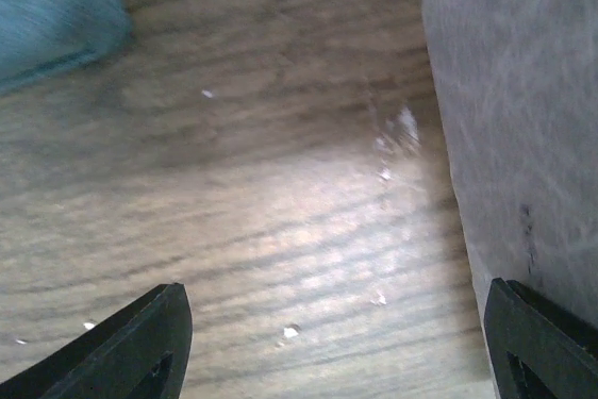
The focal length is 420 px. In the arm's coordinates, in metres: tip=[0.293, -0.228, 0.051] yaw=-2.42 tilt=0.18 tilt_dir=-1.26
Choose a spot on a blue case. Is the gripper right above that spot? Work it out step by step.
Blue case: at (59, 15)
Where the gripper would land: (328, 224)
Offset right in the picture: about -0.055 m
Offset up in the picture: about 0.064 m
Picture right, in the arm's axes = (cos(yaw), sin(yaw)) = (cos(-2.42), sin(-2.42)) = (-0.751, -0.661)
Picture up, in the arm's axes = (-sin(yaw), cos(yaw)) = (0.661, -0.751)
Move = offset right * picture right + offset up * picture up = -0.055 * (-0.751, -0.661) + 0.064 * (0.661, -0.751) = (0.084, -0.012) m
Goal = tip + move = (0.293, -0.228) + (0.084, -0.012) = (0.377, -0.240) m
Length of the move = sqrt(0.084^2 + (-0.012)^2) = 0.085 m
Lined up (within 0.02 m)? 0.085 >= 0.02, so no
